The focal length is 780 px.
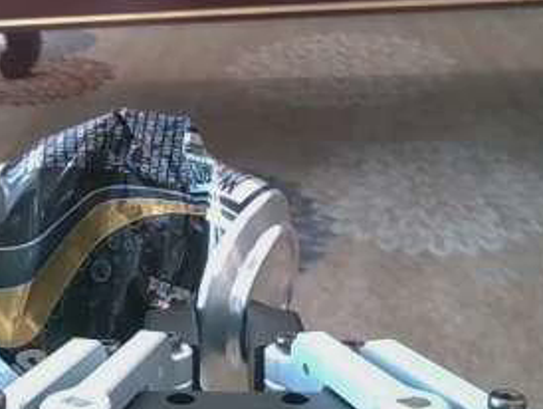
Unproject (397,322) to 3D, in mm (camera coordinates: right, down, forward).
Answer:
(132, 125, 865)

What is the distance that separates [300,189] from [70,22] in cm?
42.7

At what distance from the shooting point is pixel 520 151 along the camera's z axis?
120.9cm

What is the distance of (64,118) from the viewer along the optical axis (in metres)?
1.41

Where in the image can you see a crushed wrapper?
[88, 219]

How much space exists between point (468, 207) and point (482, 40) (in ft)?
2.38

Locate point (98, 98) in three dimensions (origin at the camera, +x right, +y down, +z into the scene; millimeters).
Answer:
(-340, -208, 1488)

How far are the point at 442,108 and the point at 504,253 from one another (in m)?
0.46

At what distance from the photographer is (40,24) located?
2.805ft

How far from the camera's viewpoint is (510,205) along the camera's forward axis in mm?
1072

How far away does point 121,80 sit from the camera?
5.182 feet

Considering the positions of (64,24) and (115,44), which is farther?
(115,44)

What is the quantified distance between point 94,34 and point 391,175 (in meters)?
1.03

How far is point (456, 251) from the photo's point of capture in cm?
97.9

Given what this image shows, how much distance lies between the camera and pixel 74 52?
69.41 inches

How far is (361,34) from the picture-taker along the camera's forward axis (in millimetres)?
1765
